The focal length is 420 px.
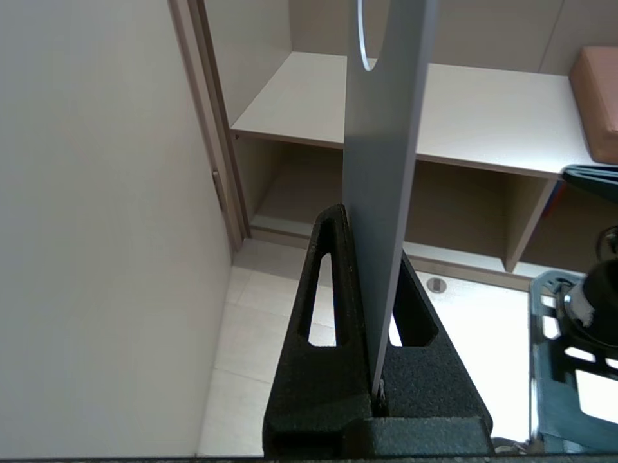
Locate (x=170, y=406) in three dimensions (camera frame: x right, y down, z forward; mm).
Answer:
(-253, 320, 763)

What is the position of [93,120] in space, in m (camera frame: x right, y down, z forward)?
(-0.278, -0.143, 0.545)

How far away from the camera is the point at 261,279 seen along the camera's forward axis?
121.8 cm

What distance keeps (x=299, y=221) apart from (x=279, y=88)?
406 mm

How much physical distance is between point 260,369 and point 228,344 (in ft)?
0.36

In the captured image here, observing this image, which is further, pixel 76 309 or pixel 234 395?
pixel 234 395

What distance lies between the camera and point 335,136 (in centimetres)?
103.7

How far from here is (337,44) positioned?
128.8 cm

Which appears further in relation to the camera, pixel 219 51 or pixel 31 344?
pixel 219 51

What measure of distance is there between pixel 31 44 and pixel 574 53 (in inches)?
50.03

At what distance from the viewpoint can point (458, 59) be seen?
123.6 cm

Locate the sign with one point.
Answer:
[382, 148]

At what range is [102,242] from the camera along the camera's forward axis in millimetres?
558

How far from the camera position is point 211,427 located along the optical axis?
0.94m

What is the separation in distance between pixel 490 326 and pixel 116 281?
0.95 meters

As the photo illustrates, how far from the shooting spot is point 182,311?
832mm

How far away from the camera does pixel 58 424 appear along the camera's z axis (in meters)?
0.47

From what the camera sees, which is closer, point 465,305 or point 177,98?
point 177,98
